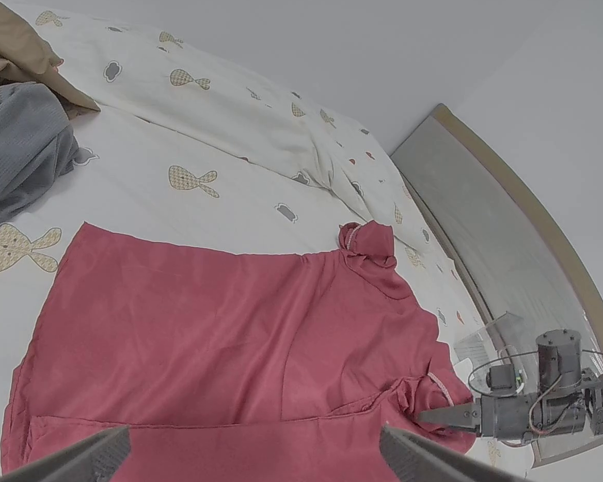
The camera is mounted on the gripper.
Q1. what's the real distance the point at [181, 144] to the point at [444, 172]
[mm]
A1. 1152 millimetres

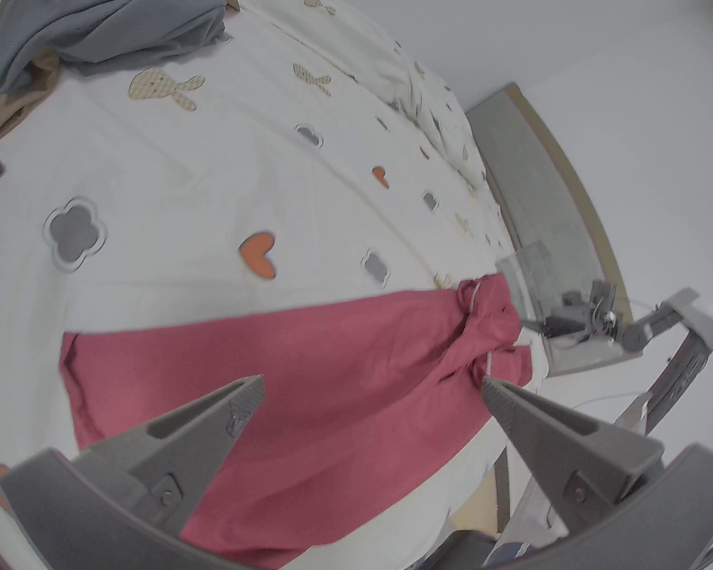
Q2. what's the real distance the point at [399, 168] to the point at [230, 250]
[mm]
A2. 349 millimetres

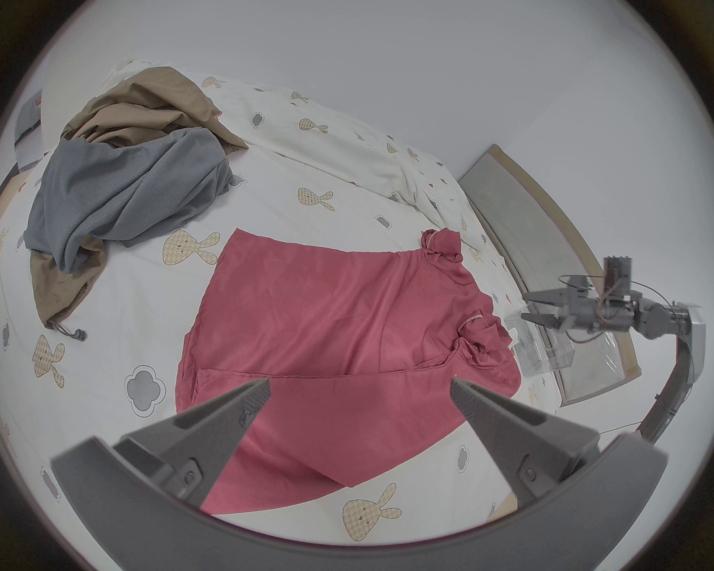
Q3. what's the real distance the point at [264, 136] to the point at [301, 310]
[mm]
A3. 487 millimetres

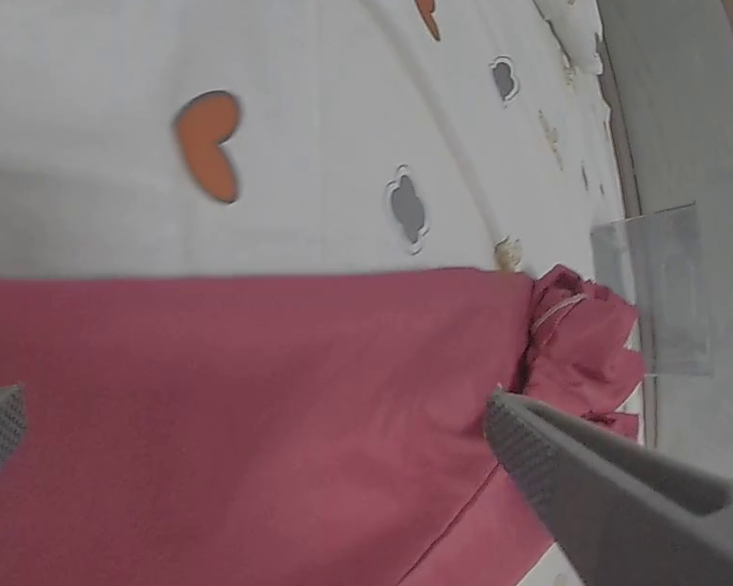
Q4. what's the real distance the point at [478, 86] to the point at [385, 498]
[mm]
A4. 320 millimetres

